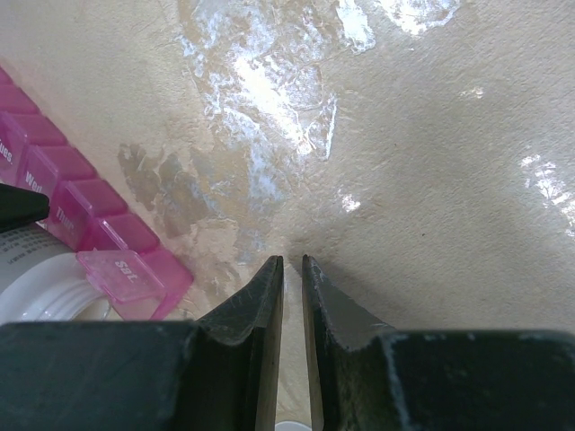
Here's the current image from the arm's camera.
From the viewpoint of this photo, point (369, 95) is 13.0cm away.
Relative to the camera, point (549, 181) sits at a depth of 11.3cm.
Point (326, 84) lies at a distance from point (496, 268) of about 9.2cm.
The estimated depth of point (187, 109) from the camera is 16.6cm.
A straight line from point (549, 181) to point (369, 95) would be 6.6cm long.
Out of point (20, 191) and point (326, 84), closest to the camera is point (326, 84).
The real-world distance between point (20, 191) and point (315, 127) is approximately 14.0cm.
